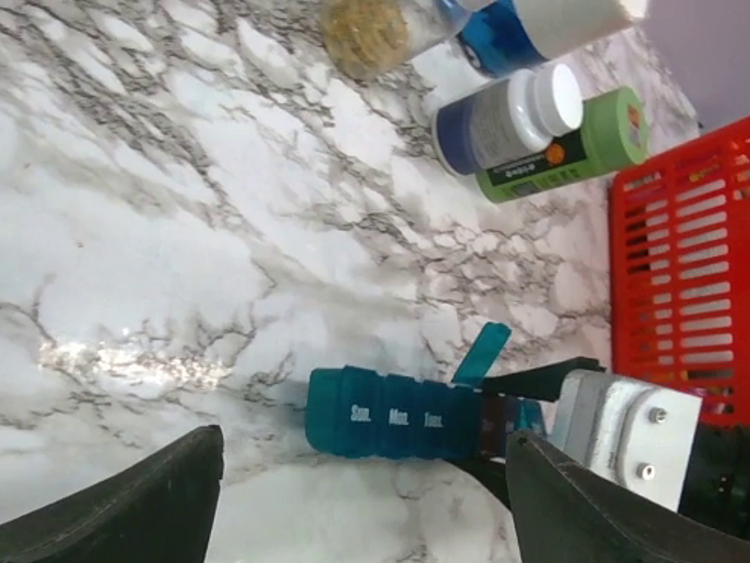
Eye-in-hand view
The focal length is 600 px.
What's the forward offset of the green bottle from the fingertips along the tool axis?

259 mm

Give the horizontal offset in the image from the fingertips to the green bottle.

right by 143 mm

